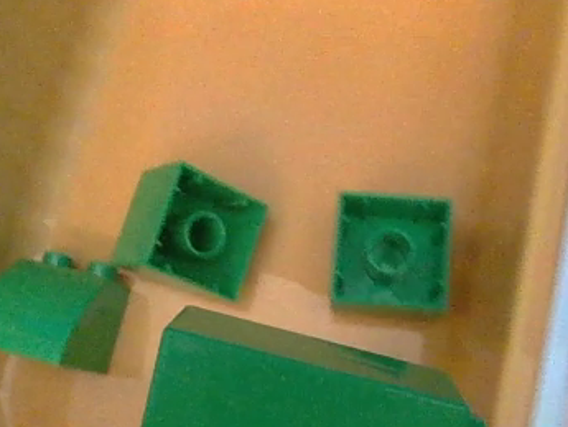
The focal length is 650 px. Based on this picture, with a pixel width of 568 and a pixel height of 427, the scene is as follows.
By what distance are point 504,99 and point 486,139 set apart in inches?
0.48

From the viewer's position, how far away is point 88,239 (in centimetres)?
21.3

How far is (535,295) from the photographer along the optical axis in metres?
0.131

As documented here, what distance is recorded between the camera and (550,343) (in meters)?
0.127

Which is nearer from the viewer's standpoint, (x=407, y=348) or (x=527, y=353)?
(x=527, y=353)

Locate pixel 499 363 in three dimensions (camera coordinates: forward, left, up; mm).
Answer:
(134, -46, -32)

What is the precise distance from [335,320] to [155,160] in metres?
0.081

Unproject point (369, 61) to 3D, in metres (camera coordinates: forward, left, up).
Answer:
(0.218, -0.028, 0.049)

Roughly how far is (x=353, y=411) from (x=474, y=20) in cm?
17.2

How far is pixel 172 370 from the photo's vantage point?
7.7cm

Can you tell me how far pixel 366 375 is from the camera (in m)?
0.078

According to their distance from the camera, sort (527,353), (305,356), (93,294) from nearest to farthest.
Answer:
(305,356) < (527,353) < (93,294)

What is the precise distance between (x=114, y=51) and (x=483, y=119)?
0.127 metres

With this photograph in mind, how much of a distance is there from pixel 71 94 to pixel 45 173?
0.029m

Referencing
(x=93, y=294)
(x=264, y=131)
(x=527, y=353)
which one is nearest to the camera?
(x=527, y=353)

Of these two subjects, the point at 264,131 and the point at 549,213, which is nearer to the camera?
the point at 549,213

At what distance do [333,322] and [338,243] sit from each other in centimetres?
2.5

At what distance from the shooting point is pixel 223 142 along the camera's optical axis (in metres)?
0.217

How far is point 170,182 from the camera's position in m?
0.185

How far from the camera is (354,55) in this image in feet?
0.719

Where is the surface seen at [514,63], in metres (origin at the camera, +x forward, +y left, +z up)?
(0.192, -0.067, 0.043)

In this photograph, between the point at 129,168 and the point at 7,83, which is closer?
the point at 7,83

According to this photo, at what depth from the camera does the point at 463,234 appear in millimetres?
191
